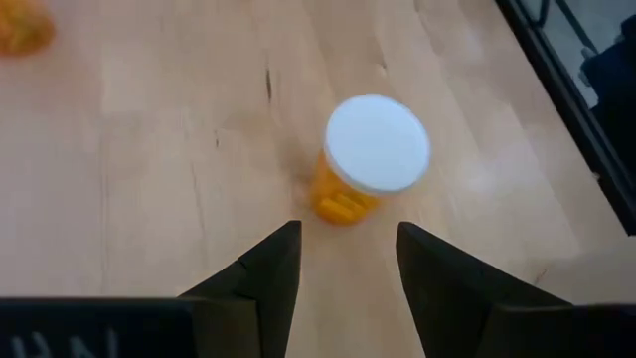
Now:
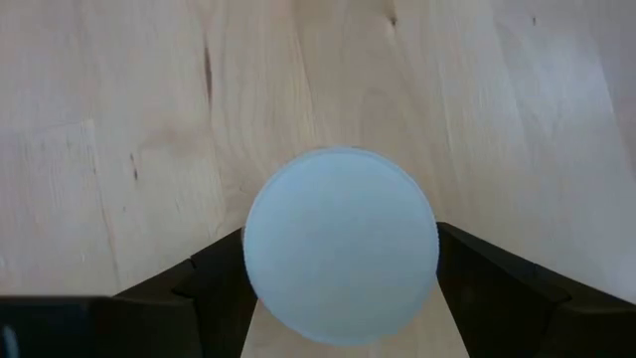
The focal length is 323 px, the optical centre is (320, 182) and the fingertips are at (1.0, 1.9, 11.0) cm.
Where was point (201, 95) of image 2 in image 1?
[263, 96]
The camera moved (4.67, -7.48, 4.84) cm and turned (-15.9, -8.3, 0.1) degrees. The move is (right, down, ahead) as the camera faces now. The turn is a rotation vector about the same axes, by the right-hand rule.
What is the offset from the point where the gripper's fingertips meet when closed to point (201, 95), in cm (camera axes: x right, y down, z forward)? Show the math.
In image 1: (263, 96)
Lens distortion: small
Without the rotation = (263, 96) rotated by (15.9, 8.3, -0.1) degrees = (306, -8)
Parallax in x = 306 − 201 = 105 px
Pixels from centre = 306 − 320 = -14 px
Depth = (focal length × move right − pixels from centre × move ahead) / parallax = (323 × 4.67 − (-14) × 4.84) / 105 = (1508.41 − (-67.76)) / 105 = 1576.17 / 105 = 15.0 cm
Right of the camera = (x − centre x) × depth / focal length = (201 − 320) × 15.0 / 323 = -5.5 cm
Down from the camera = (y − centre y) × depth / focal length = (95 − 182) × 15.0 / 323 = -4.0 cm
Offset = (right, down, depth) − fingertips = (-5.5, -4.0, 15.0) − (1.0, 1.9, 11.0) = (-6.5, -5.9, 4.0) cm
Would closing now pinch that exact spot? no
